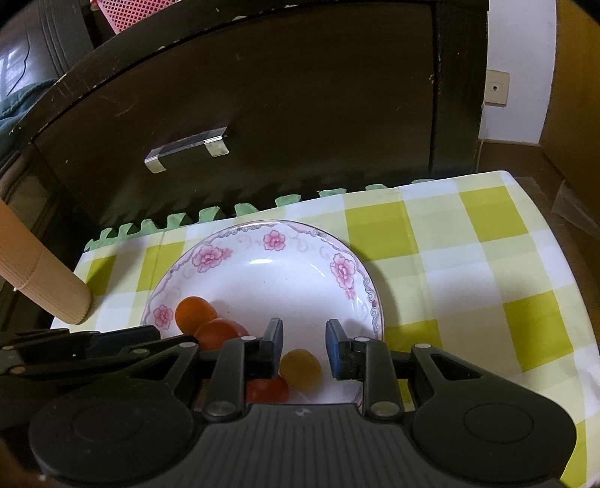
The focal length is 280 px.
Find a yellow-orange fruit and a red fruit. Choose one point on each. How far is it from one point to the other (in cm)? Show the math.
Yellow-orange fruit: pixel (300, 369), depth ≈ 16.1 cm
Red fruit: pixel (268, 390), depth ≈ 15.6 cm
Offset in the image plane ≈ 2.3 cm
Depth offset = 16.1 - 15.6 = 0.5 cm
Distance = sqrt(offset in the image plane^2 + depth offset^2) = sqrt(2.3^2 + 0.5^2) = 2.4 cm
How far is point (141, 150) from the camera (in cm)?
24.0
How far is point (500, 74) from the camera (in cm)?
42.4
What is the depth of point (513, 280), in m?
0.18
